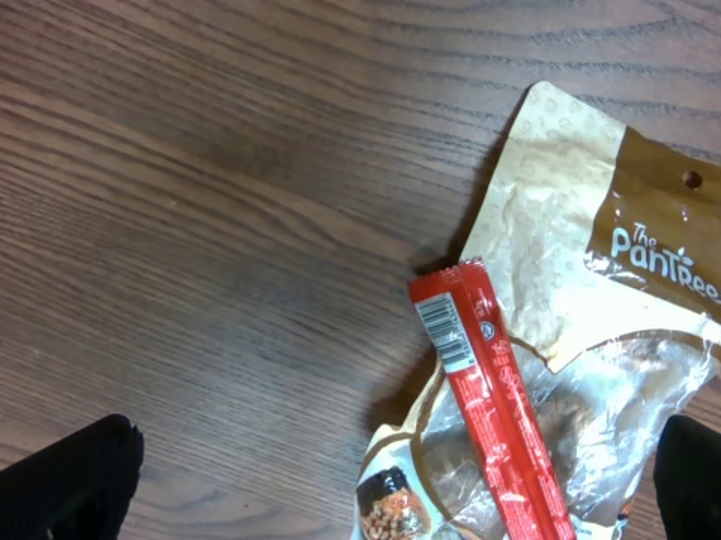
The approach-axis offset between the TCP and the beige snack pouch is 0.10 metres.
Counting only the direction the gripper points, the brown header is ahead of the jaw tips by 0.11 metres.
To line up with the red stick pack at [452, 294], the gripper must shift right.
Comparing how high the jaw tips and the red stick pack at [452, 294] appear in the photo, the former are lower.
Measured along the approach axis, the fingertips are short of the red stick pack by 0.11 metres.
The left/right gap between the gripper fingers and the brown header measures 0.12 metres right.
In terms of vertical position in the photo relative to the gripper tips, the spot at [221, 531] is further down.
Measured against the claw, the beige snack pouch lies right.
